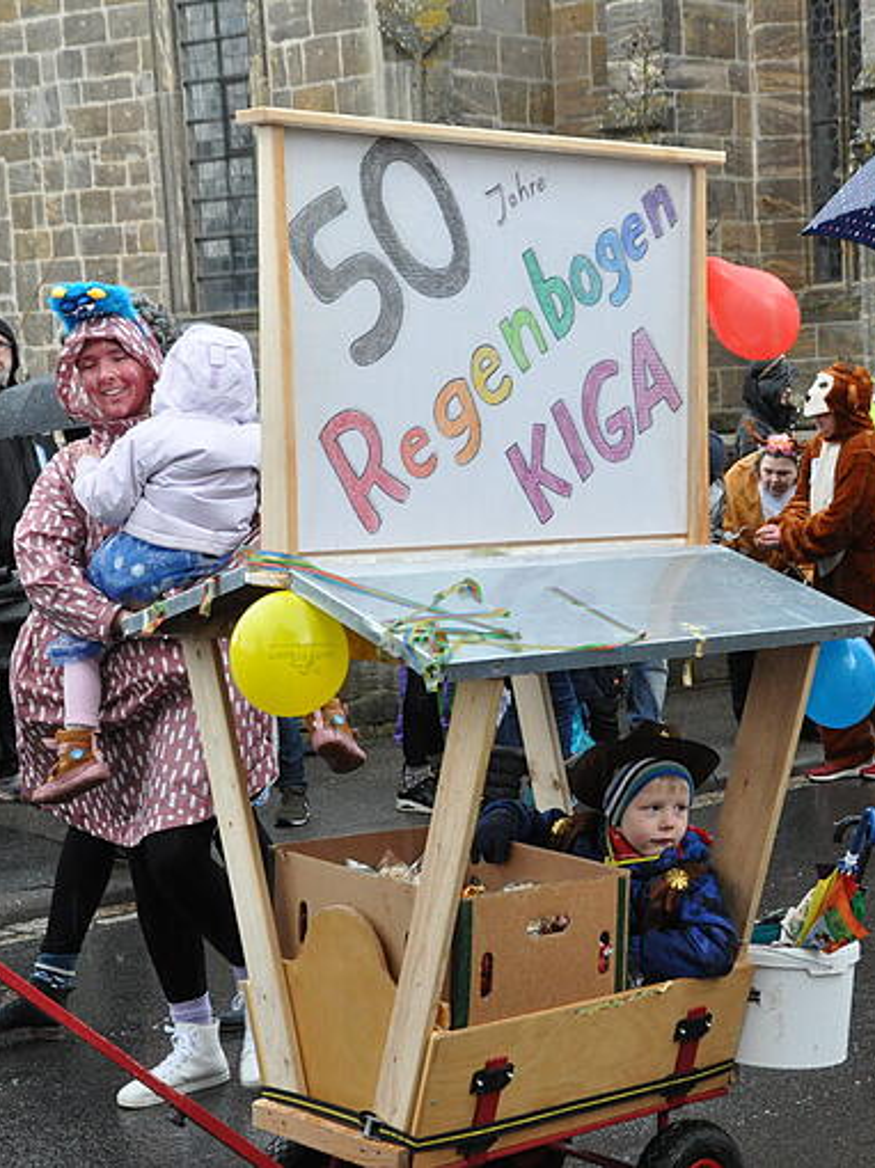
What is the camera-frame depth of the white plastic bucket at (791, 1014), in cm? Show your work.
Edges: (798, 947), (798, 1071)
Physical span across the view ≈ 25.1 cm
Span in pixels = 1071 - 947 = 124 px
Focal length ≈ 2040 px
Distance from the camera = focal length × physical span / span in pixels = 2040 × 25.1 / 124 = 412.9 cm
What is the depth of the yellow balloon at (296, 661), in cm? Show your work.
Edges: (288, 590), (288, 717)
Physical span across the view ≈ 22.1 cm
Span in pixels = 717 - 590 = 127 px
Distance from the camera = focal length × physical span / span in pixels = 2040 × 22.1 / 127 = 355.0 cm
